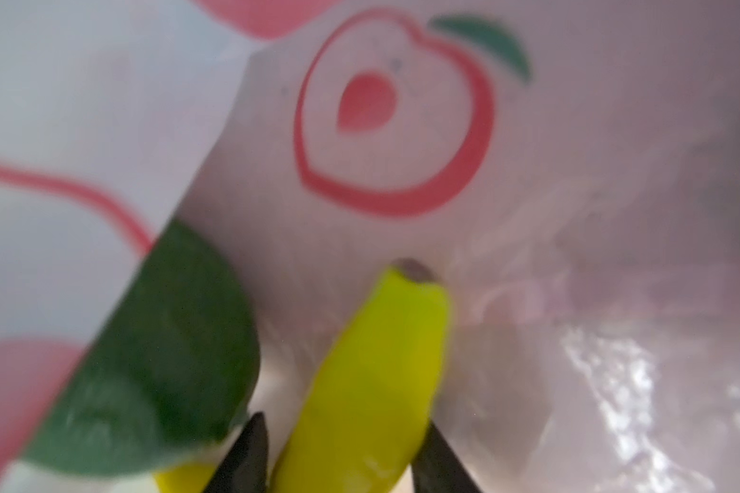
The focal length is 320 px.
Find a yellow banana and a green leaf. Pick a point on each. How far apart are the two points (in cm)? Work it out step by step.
Yellow banana: at (357, 437), depth ≈ 7.6 cm
Green leaf: at (465, 25), depth ≈ 6.6 cm
Offset across the image ≈ 8.7 cm
Depth offset = 7.6 - 6.6 = 1.0 cm
Straight-line distance = sqrt(offset across the image^2 + depth offset^2) = sqrt(8.7^2 + 1.0^2) = 8.8 cm
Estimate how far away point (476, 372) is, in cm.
8.7
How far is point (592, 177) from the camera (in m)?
0.065
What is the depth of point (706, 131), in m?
0.056
